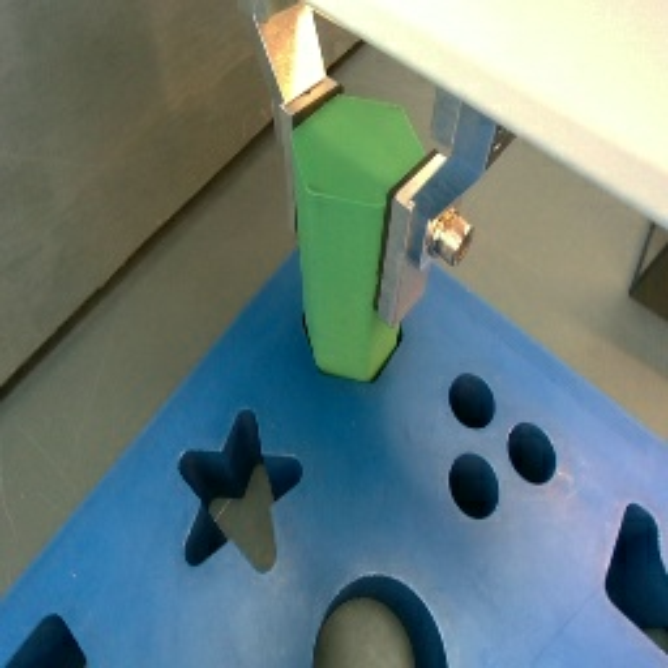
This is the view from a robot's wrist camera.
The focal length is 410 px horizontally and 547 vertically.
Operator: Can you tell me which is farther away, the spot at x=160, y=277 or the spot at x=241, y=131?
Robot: spot at x=241, y=131
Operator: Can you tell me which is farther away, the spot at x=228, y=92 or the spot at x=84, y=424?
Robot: spot at x=228, y=92
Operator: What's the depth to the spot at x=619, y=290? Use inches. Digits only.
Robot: 10.0
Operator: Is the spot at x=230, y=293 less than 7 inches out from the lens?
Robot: No.
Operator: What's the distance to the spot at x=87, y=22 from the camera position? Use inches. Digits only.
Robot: 8.9
